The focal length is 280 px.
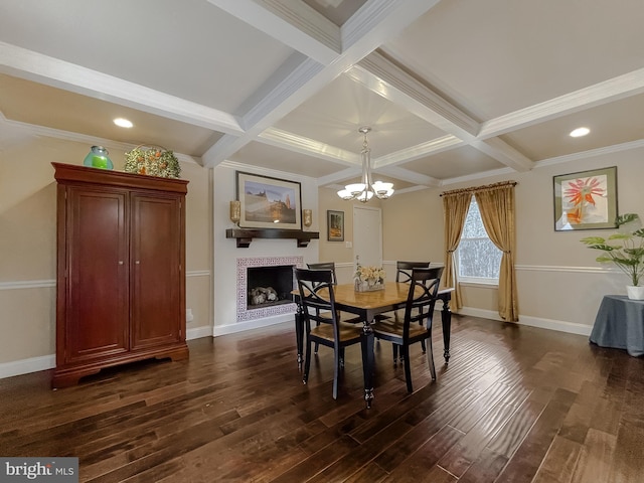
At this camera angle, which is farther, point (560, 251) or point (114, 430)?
point (560, 251)

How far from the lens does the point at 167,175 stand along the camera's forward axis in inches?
120

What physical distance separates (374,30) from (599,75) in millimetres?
1910

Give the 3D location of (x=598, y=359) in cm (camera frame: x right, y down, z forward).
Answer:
(285, 122, 288)

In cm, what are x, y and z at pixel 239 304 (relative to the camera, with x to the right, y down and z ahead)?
(-120, 92, 408)

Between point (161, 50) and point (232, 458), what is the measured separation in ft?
8.29

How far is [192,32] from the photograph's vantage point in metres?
1.66

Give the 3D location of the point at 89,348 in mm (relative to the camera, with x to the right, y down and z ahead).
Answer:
(-2142, 985, 2566)

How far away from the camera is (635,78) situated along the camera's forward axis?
2.07m

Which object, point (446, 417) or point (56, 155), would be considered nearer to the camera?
point (446, 417)

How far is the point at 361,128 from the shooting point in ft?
9.68

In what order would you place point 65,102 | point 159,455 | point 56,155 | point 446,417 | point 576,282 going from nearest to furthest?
point 159,455 < point 446,417 < point 65,102 < point 56,155 < point 576,282

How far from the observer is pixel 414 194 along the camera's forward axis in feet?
18.7

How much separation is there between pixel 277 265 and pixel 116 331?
226 centimetres

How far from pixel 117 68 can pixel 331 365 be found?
3045mm

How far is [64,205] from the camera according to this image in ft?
8.12

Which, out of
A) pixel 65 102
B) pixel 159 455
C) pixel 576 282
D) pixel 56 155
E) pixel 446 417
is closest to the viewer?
pixel 159 455

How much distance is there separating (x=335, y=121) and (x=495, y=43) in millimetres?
1409

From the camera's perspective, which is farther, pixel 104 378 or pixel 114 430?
pixel 104 378

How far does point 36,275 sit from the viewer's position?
279cm

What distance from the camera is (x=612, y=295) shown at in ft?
11.4

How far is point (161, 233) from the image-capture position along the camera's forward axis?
299cm

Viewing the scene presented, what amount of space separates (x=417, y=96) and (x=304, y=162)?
2086 millimetres
